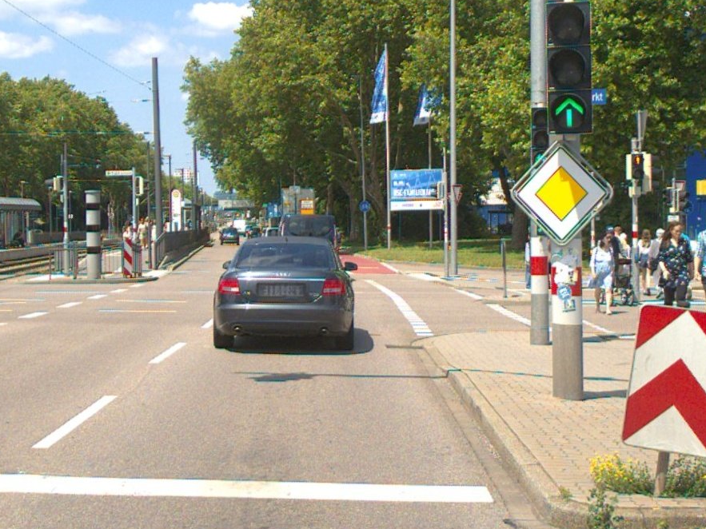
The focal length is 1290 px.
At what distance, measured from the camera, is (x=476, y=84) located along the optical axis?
62486 mm

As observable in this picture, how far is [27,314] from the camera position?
76.7 feet

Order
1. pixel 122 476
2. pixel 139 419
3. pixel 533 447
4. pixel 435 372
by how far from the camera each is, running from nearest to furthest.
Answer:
pixel 122 476 < pixel 533 447 < pixel 139 419 < pixel 435 372

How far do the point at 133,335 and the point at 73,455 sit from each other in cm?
1034

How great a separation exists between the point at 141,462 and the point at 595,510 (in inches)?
126

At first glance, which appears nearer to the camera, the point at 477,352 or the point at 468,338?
the point at 477,352

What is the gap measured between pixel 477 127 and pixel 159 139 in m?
15.6

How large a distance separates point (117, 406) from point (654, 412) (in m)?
5.67

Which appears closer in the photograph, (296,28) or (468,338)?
(468,338)

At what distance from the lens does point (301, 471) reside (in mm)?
8412

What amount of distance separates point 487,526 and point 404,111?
2829 inches

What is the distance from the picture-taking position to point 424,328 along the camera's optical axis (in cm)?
2022

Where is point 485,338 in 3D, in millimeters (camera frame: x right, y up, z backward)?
(1905, -1016, -18721)

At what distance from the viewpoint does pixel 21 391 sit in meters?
12.3

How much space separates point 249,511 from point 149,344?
10565mm

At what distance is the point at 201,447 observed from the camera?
30.8ft

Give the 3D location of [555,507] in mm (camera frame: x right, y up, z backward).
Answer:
(1108, -1275, -7157)

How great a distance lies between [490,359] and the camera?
15841mm

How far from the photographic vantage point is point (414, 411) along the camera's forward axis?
37.2 feet

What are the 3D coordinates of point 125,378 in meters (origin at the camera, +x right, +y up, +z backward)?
(-2.37, -1.13, -13.38)

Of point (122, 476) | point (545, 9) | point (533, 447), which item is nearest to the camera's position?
point (122, 476)

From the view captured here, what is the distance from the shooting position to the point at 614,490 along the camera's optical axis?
7.31 metres

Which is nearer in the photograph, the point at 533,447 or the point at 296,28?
the point at 533,447
